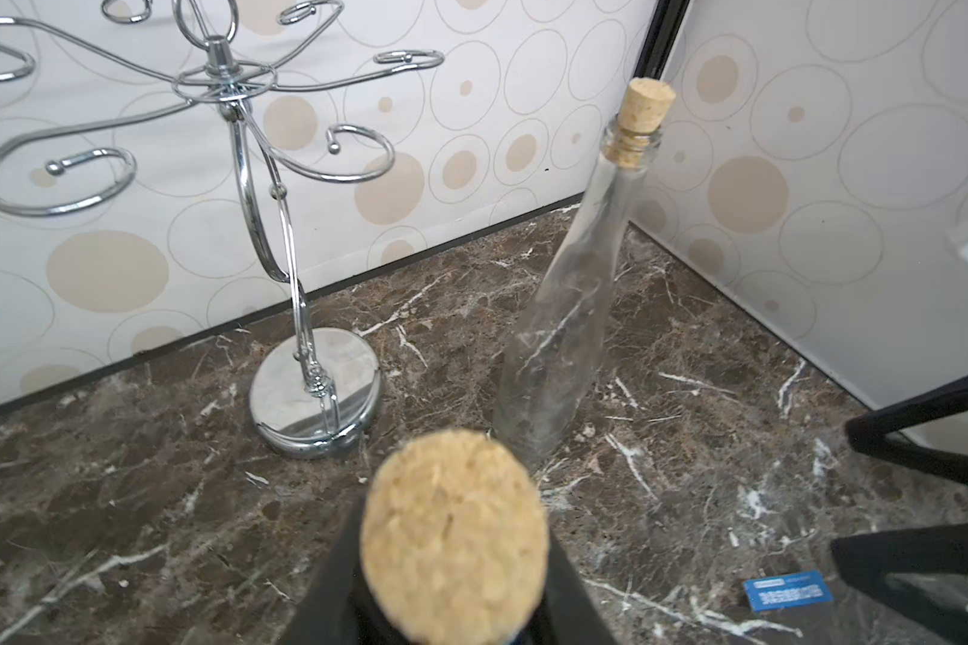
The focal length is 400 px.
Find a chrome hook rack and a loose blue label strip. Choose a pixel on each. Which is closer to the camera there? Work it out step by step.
Chrome hook rack: at (314, 391), depth: about 43.5 cm
Loose blue label strip: at (787, 590), depth: about 34.7 cm
Depths: 34.7 < 43.5
Answer: loose blue label strip
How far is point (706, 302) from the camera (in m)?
0.566
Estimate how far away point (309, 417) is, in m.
0.418
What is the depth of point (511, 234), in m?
0.653
